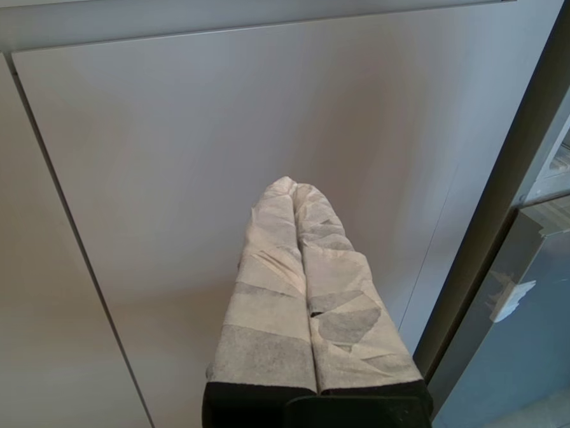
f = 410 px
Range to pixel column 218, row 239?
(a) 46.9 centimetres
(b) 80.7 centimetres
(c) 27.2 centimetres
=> a
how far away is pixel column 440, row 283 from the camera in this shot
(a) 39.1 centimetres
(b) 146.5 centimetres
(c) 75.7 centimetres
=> c
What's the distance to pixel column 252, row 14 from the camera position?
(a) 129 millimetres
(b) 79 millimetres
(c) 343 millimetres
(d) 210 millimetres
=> c
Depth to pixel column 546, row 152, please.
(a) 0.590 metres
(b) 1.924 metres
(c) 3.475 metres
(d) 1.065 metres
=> a
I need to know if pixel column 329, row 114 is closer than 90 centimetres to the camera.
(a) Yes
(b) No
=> a
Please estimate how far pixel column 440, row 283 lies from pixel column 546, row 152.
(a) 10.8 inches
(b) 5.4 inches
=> a
